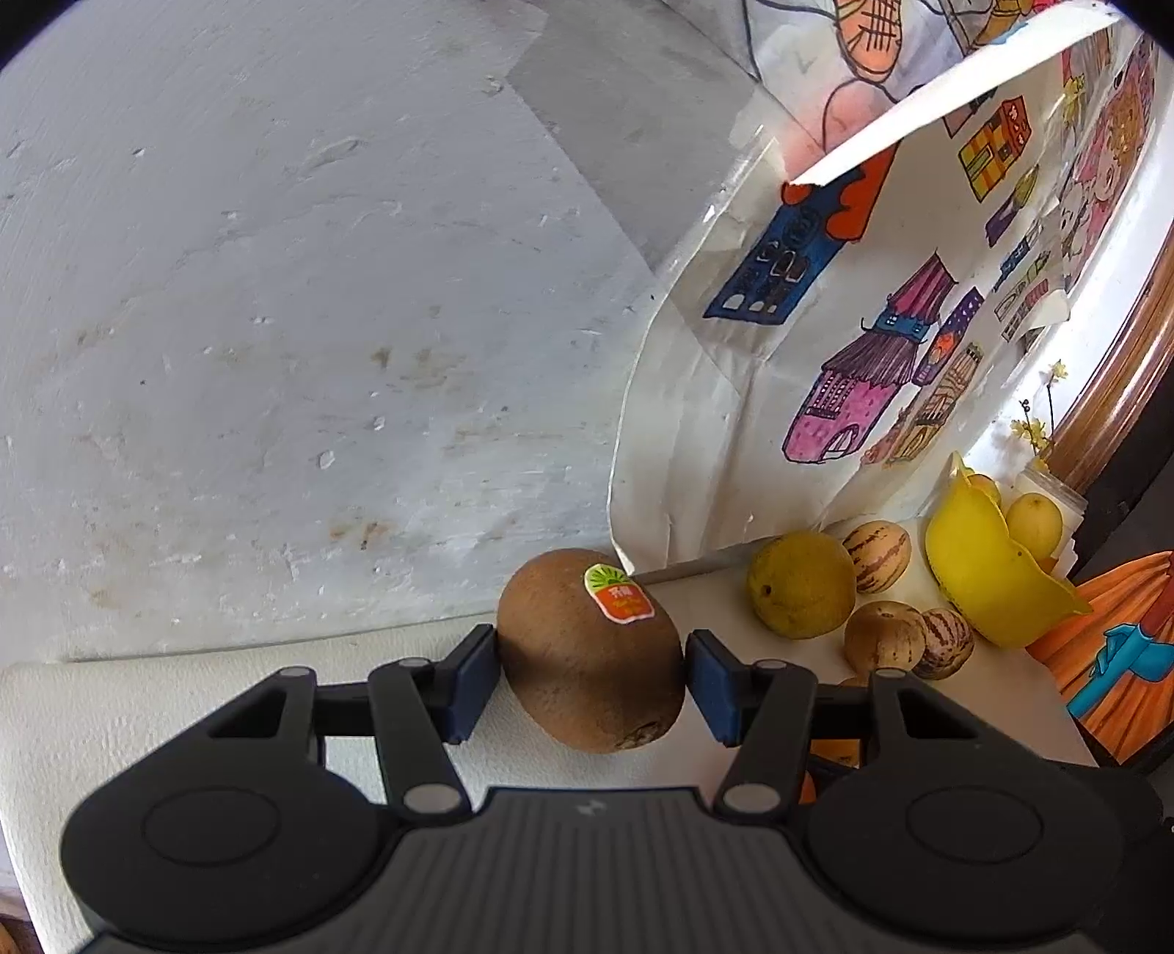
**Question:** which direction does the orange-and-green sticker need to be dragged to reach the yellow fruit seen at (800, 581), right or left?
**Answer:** Right.

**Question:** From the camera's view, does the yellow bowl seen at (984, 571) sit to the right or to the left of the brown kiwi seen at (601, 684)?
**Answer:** Right.

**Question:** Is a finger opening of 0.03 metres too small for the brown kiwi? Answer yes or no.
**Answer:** Yes.

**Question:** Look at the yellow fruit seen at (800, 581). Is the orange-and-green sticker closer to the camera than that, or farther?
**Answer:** Closer.

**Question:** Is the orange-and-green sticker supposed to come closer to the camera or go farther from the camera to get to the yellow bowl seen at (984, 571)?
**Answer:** Farther.

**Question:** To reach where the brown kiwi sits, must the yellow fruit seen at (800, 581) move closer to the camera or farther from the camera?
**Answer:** Closer.

